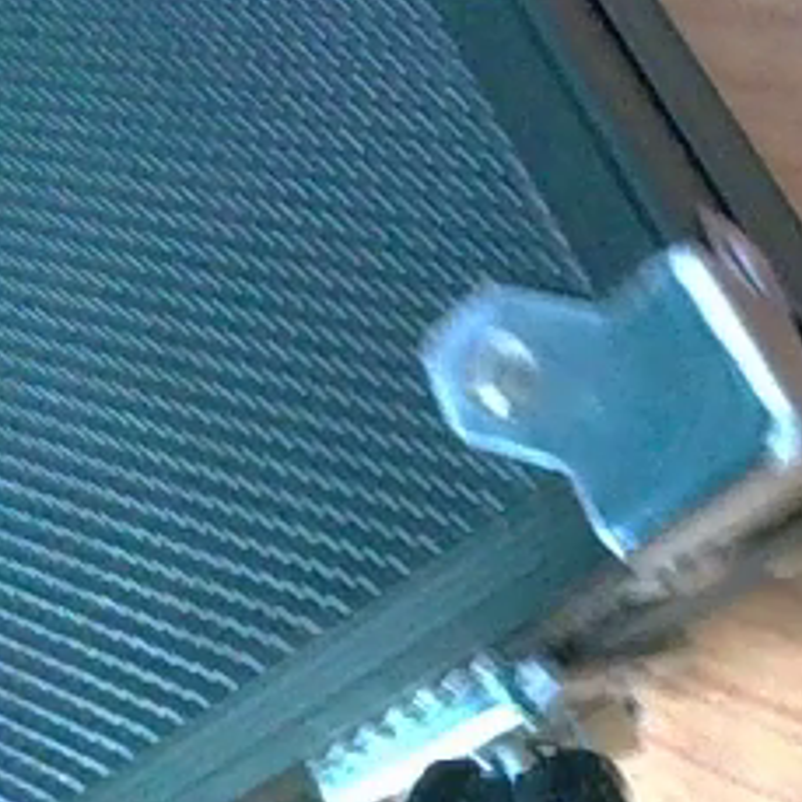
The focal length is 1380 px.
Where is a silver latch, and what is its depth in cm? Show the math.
Location: (677, 393)
Edge pixels: (531, 462), (790, 315)
Span in the image = √((790 − 531)² + (462 − 315)²) = 298 px
Real span ≈ 2.1 cm
Distance = focal length × real span ÷ span in the image = 1380 × 2.1 ÷ 298 = 9.7 cm
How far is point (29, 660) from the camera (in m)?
0.12
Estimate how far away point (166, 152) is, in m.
0.11
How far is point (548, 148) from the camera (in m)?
0.10
